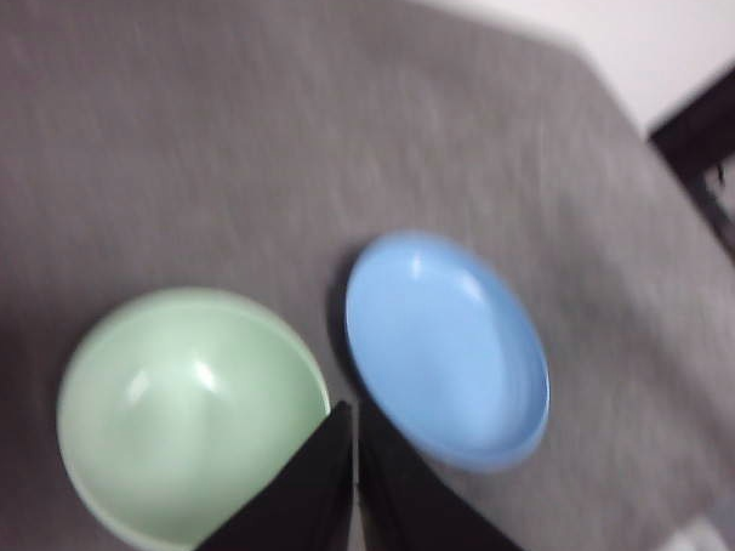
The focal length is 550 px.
Operator: In the direction the gripper is pointing, how far off is the green bowl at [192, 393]? Reply in plain English.
Robot: It's 0.192 m.
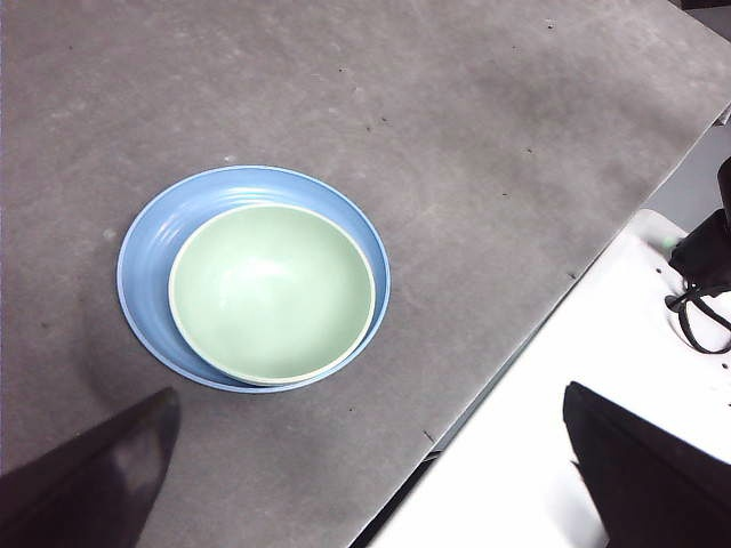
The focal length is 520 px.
Operator: In the direction the gripper is pointing, how far off is the green bowl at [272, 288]? Reply in plain English.
Robot: It's 0.276 m.
